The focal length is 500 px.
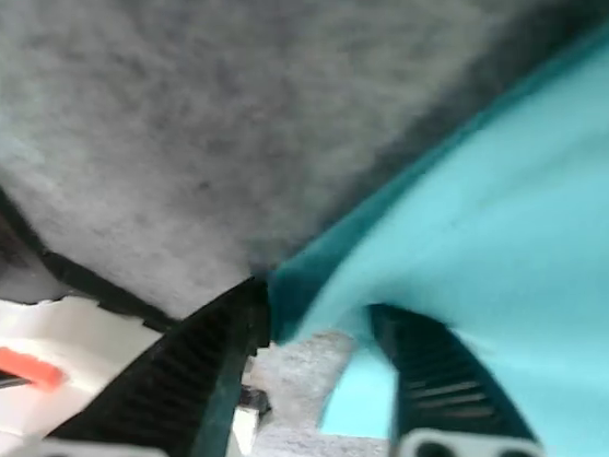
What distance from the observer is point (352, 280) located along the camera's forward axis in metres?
0.101

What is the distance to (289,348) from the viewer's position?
0.145m

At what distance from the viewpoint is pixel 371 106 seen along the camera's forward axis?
0.223 ft

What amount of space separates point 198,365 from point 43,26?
0.065 m

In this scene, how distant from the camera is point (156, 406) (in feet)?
0.290

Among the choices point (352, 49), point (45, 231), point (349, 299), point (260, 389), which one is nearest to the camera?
point (352, 49)

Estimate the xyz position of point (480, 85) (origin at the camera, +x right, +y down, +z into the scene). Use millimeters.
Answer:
(22, -18, 62)

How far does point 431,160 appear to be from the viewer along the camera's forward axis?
7.3 cm

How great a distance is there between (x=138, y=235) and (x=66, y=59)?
0.048m

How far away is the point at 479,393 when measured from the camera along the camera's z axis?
86 millimetres

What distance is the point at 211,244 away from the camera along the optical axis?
0.361 feet

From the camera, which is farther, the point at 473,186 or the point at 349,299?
the point at 349,299

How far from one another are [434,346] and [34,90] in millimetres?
87

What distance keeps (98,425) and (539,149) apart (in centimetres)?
8.0

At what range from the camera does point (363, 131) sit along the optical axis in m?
0.072

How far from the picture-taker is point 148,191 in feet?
0.328

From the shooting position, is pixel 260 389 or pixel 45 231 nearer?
pixel 45 231

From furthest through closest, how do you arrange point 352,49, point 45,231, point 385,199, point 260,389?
1. point 260,389
2. point 45,231
3. point 385,199
4. point 352,49

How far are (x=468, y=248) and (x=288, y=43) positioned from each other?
0.047m

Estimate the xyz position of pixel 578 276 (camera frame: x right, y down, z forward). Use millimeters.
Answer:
(46, 8, 84)

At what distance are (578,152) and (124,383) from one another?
0.084m

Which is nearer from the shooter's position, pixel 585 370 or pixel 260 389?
pixel 585 370

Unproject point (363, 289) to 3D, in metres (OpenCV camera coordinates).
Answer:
(0.012, 0.013, 0.103)
